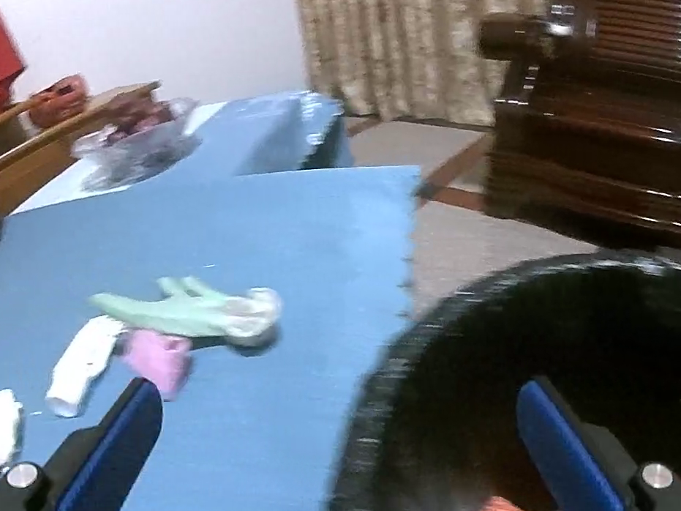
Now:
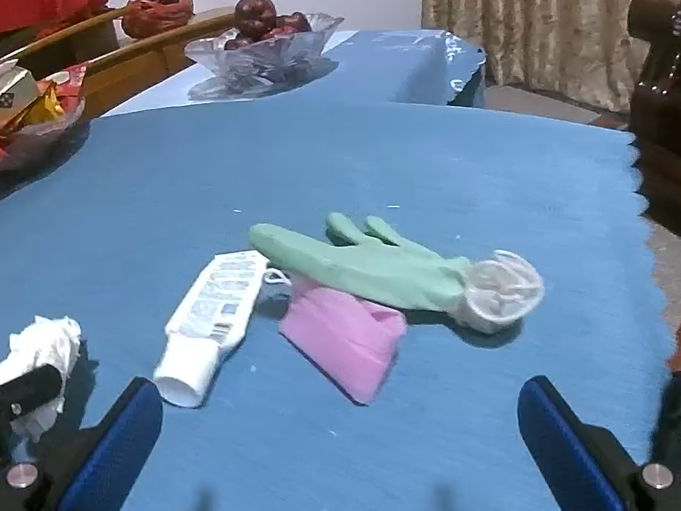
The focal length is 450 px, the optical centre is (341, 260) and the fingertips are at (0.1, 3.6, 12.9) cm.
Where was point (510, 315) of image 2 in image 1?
[251, 331]
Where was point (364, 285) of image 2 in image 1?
[164, 325]
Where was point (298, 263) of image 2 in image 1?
[121, 316]
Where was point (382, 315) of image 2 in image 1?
[174, 343]
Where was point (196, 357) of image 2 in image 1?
[73, 385]
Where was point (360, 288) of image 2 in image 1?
[161, 327]
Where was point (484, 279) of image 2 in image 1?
[231, 309]
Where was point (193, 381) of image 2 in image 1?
[72, 400]
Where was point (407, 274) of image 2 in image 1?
[197, 314]
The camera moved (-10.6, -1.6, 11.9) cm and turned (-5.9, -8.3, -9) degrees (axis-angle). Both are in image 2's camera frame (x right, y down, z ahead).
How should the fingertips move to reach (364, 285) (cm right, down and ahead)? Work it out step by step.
Match in image 1: (164, 325)
Lens distortion: too large to triangulate
Depth by eye ≈ 23.0 cm
Right of the camera = (x - centre x) · depth / focal length = (364 - 341) · 23.0 / 450 = 1.2 cm
Down from the camera = (y - centre y) · depth / focal length = (285 - 260) · 23.0 / 450 = 1.3 cm
From the fingertips = (right, down, depth) - fingertips = (1.2, 1.3, 23.0) - (0.1, 3.6, 12.9) = (1.1, -2.3, 10.1) cm
Between the fingers? no
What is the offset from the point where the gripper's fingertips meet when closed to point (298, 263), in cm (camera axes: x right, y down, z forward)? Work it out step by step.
Match in image 1: (121, 316)
Lens distortion: too large to triangulate
Depth by eye ≈ 22.6 cm
Right of the camera = (x - centre x) · depth / focal length = (298 - 341) · 22.6 / 450 = -2.2 cm
Down from the camera = (y - centre y) · depth / focal length = (263 - 260) · 22.6 / 450 = 0.2 cm
From the fingertips = (right, down, depth) - fingertips = (-2.2, 0.2, 22.6) - (0.1, 3.6, 12.9) = (-2.3, -3.4, 9.7) cm
Between the fingers? no
